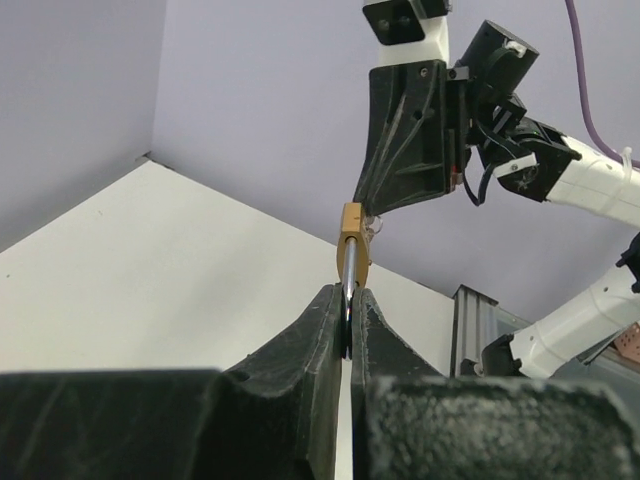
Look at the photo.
Tell me how far it is between point x=276, y=175 and point x=479, y=237.
A: 742 millimetres
B: 1271 millimetres
C: 253 millimetres
D: 433 millimetres

D: 433 millimetres

Which of these two is further from the camera: point x=235, y=81, point x=429, y=99?
A: point x=429, y=99
B: point x=235, y=81

B: point x=235, y=81

Taking 2000 millimetres as the threshold, is point x=276, y=175 beyond it from the camera?
A: No
B: Yes

A: No

Is distance camera to point x=497, y=253 smaller than 1000 millimetres?
A: Yes
B: No

A: Yes

Could you estimate how far point x=325, y=185 is from the camera?
A: 509 millimetres
B: 888 millimetres

B: 888 millimetres

Estimate how far from the lens point x=479, y=237 is.
A: 3651 millimetres
B: 847 millimetres
C: 408 millimetres
D: 1758 millimetres

B: 847 millimetres

Depth reading at point x=185, y=189?
A: 609 millimetres
B: 893 millimetres

B: 893 millimetres

